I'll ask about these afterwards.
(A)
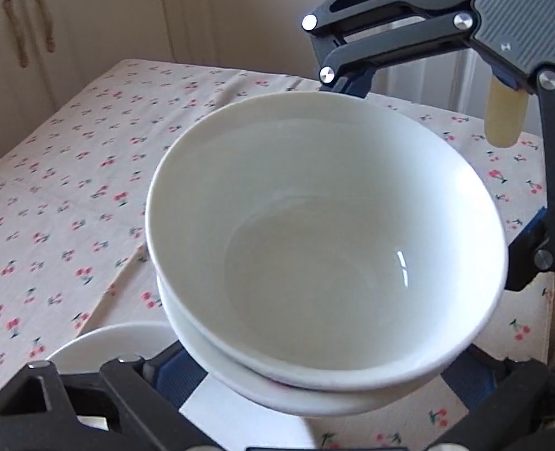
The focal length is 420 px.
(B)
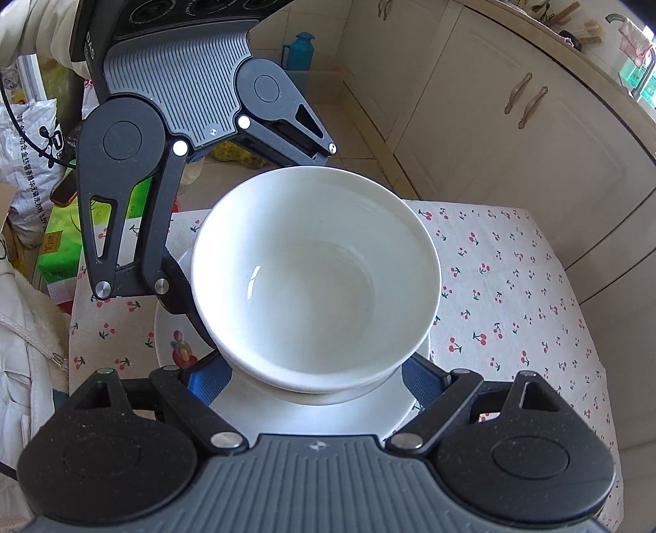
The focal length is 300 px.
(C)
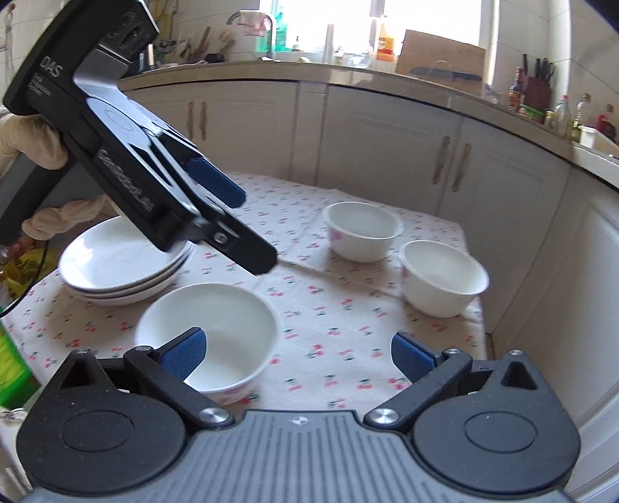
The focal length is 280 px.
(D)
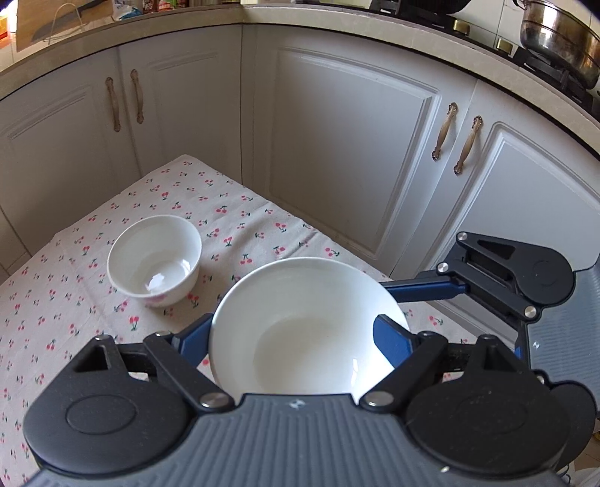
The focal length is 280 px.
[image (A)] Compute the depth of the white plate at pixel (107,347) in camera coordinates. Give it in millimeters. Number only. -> 213
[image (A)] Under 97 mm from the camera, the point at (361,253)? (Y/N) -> N
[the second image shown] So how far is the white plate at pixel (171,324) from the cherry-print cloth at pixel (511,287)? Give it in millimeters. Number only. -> 339
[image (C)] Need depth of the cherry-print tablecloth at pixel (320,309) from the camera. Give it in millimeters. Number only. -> 306
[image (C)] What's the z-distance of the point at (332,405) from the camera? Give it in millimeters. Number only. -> 212
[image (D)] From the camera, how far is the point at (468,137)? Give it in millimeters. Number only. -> 439
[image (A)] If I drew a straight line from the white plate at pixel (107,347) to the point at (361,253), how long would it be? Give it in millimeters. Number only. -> 152
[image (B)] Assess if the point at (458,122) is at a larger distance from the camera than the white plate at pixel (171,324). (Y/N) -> Y
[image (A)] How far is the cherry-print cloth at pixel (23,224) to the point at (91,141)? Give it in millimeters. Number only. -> 127
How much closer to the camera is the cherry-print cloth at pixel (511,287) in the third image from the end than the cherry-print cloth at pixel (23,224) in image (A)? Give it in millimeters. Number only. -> 48
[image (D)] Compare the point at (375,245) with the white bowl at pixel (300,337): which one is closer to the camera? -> white bowl at pixel (300,337)
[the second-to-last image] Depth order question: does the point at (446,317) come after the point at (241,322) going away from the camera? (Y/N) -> Y
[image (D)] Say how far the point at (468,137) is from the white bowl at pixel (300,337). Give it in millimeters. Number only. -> 513
